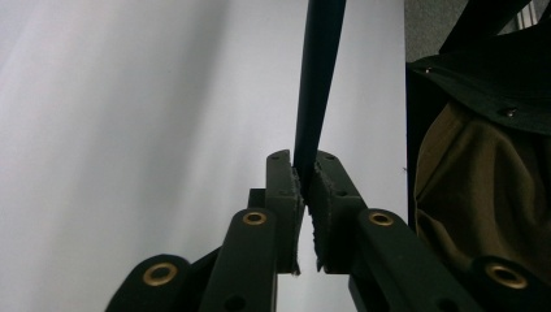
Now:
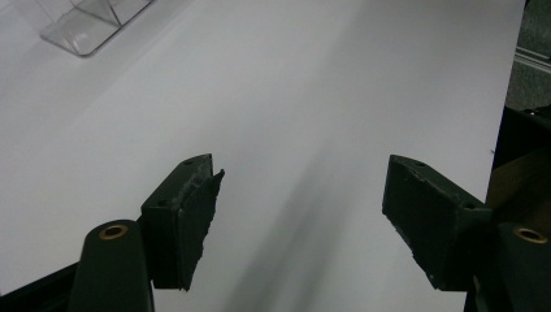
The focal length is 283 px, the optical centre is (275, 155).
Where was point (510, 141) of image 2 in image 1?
[417, 103]
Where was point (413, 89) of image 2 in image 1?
hidden
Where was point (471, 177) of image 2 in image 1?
[390, 205]
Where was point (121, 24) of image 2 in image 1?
out of view
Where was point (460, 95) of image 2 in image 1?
[363, 109]
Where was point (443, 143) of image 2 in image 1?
[358, 175]
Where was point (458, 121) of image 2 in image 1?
[367, 143]
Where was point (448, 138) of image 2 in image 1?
[362, 167]
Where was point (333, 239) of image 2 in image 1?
out of view
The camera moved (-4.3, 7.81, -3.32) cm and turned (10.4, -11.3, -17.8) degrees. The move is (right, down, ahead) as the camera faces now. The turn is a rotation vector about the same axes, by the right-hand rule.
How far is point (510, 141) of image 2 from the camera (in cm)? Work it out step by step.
In image 1: (417, 103)
Lens distortion: small
Corrected for the turn = (417, 103) rotated by (-10.4, 11.3, 17.8) degrees = (497, 212)
Disparity in y = 212 - 141 = 71 px
Pixels from centre = 212 - 155 = 57 px
Depth = (focal length * move down - pixels from centre * move ahead) / disparity = (283 * 7.81 - 57 * (-3.32)) / 71 = (2210.23 - (-189.24)) / 71 = 2399.47 / 71 = 33.8 cm
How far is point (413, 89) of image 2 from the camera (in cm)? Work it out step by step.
In image 1: hidden, so can't triangulate
Depth ~ 22.8 cm
